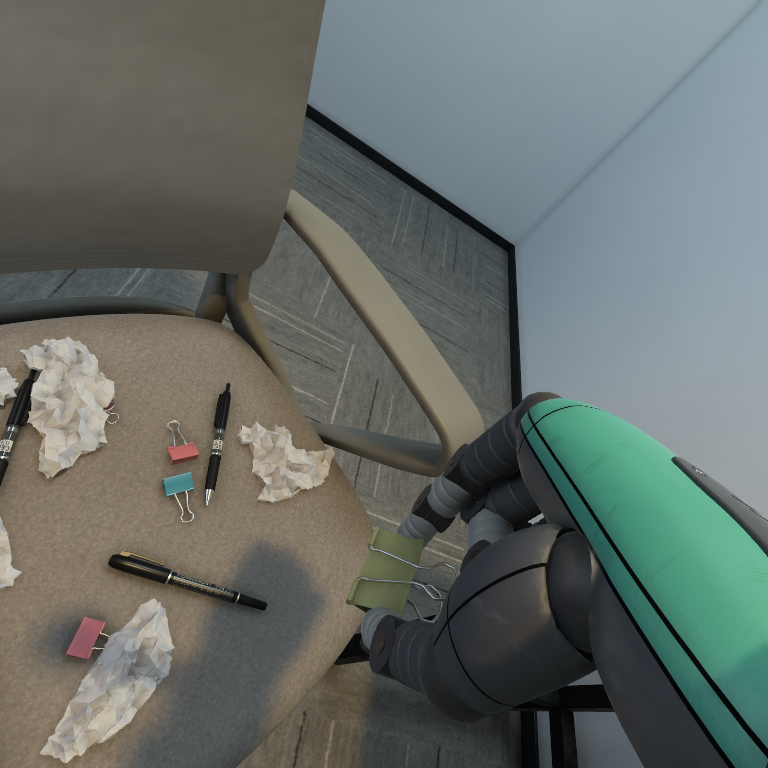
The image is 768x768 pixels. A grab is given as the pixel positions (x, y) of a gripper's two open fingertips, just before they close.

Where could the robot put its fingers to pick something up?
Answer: [[182, 604], [198, 566]]

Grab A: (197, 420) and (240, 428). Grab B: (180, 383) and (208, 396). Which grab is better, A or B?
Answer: A

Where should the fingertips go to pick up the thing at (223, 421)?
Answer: [[205, 426], [233, 428]]

